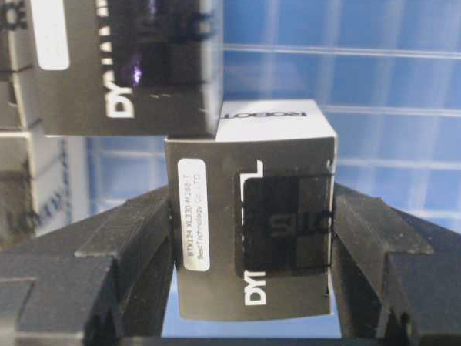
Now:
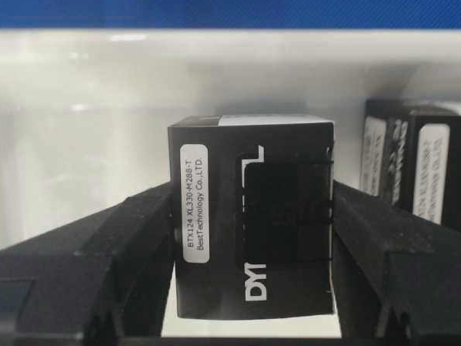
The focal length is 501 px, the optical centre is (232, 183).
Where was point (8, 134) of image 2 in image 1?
out of view
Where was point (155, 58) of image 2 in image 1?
out of view
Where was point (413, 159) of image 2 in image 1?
out of view
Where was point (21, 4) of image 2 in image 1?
out of view
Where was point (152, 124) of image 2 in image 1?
out of view
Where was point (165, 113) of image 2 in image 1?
out of view
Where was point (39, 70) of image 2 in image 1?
out of view
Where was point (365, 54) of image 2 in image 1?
out of view
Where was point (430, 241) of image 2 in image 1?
on the gripper
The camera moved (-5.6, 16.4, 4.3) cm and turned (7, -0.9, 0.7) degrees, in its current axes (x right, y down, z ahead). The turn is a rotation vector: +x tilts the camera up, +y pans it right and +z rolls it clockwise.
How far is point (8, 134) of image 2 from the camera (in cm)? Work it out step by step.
Match in image 1: out of view, so can't triangulate
Depth by eye ≈ 19.5 cm
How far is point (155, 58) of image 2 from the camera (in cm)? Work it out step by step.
Match in image 1: out of view, so can't triangulate
Depth by eye ≈ 16.4 cm
